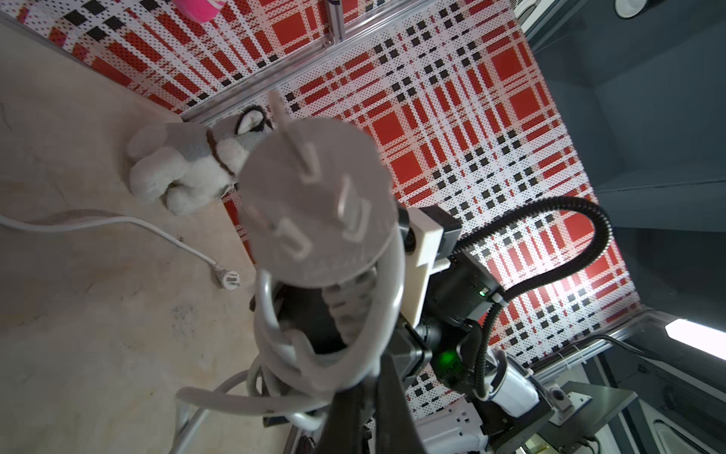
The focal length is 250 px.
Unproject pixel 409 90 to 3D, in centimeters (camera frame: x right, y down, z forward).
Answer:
(12.1, -35.4, 71.8)

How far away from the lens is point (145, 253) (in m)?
0.370

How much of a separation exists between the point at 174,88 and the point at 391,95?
0.538 metres

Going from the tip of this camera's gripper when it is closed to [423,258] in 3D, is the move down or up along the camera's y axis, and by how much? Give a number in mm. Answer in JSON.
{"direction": "up", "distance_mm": 29}

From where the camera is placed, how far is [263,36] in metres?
0.591

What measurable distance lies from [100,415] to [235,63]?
664 millimetres

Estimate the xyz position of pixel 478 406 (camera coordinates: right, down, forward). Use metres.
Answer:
(0.192, 0.292, 0.437)

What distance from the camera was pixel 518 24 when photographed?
71.5 cm

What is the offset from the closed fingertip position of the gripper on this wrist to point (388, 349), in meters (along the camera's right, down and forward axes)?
(0.015, 0.028, 0.075)

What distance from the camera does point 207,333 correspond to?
416 mm

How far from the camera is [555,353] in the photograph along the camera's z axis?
73.1 centimetres

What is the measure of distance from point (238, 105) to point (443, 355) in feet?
2.462

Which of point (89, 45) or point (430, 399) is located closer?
point (89, 45)

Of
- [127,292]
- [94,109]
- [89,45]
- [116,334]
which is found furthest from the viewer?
[89,45]

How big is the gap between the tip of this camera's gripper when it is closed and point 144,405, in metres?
0.345

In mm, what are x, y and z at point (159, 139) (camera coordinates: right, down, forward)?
(-349, -134, 428)

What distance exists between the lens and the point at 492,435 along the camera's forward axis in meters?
0.423

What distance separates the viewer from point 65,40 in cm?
41.8

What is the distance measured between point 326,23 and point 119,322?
0.698m

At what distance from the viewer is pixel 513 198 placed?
0.726 meters

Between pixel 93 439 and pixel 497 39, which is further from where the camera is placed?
pixel 497 39

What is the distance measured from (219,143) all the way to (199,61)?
295 mm

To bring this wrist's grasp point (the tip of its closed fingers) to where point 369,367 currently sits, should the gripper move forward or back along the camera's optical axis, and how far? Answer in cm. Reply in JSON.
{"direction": "back", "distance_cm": 1.9}

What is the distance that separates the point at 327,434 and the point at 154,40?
27.44 inches

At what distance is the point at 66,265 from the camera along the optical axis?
275 millimetres

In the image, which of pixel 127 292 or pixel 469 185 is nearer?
pixel 127 292

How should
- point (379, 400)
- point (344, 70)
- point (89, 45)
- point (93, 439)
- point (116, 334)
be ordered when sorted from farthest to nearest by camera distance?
1. point (344, 70)
2. point (89, 45)
3. point (116, 334)
4. point (93, 439)
5. point (379, 400)
